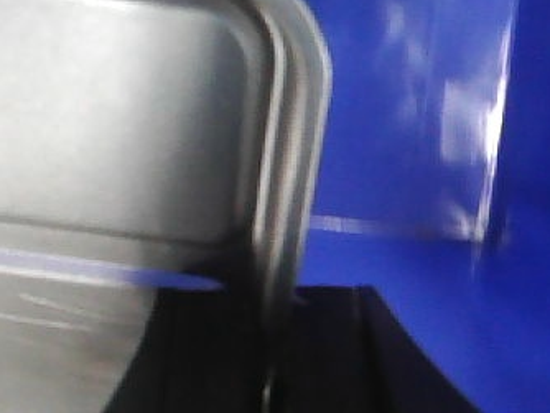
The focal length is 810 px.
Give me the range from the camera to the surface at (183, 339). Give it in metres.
0.095 metres
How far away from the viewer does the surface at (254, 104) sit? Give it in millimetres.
101 millimetres
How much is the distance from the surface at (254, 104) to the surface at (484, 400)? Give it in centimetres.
7.6 centimetres
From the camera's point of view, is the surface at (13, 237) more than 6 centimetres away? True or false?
true
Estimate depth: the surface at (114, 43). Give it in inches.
4.0 inches
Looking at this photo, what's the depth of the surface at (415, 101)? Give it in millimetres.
313 millimetres
